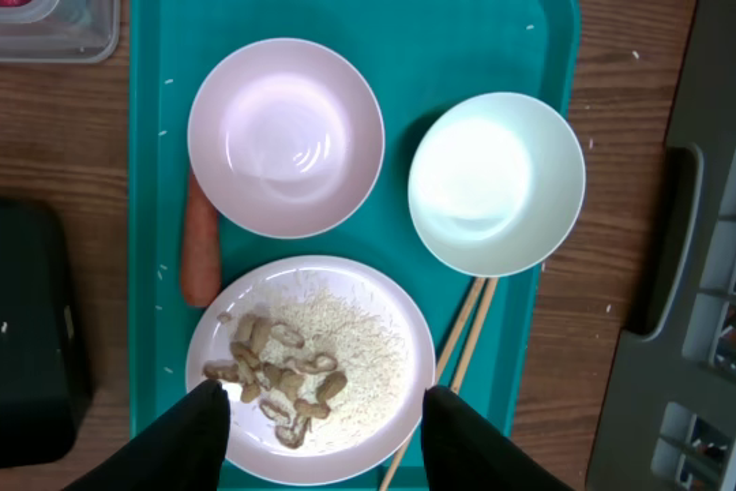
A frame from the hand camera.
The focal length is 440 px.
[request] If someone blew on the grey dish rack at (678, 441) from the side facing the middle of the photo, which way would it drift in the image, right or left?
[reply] Right.
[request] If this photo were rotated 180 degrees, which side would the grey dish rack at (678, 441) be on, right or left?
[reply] Left.
